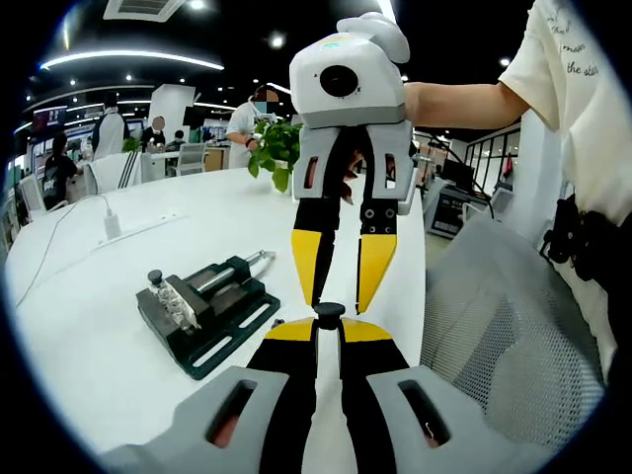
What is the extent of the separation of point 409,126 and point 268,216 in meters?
0.467

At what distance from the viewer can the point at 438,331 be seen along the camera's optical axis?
0.225 meters

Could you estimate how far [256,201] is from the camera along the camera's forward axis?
648mm

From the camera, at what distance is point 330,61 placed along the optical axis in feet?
0.287

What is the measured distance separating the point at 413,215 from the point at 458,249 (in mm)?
470

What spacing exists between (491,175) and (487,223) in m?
5.225

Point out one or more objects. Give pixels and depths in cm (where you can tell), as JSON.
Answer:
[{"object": "mesh chair", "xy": [493, 326]}, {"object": "stopper", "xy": [328, 315], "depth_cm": 11.4}]

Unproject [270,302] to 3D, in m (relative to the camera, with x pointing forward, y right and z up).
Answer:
(0.249, -0.069, -0.094)

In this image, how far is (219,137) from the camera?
4.870m

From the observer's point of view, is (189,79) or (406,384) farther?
(189,79)

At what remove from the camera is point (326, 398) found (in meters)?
0.141

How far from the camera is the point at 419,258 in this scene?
43.6 cm

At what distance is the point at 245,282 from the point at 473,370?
11.18 inches

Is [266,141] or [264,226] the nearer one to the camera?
[264,226]

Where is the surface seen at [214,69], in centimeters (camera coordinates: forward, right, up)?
(318.9, -246.2, 359.9)

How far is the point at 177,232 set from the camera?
0.377 meters

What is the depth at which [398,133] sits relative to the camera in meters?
0.127

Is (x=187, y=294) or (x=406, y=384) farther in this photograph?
(x=187, y=294)
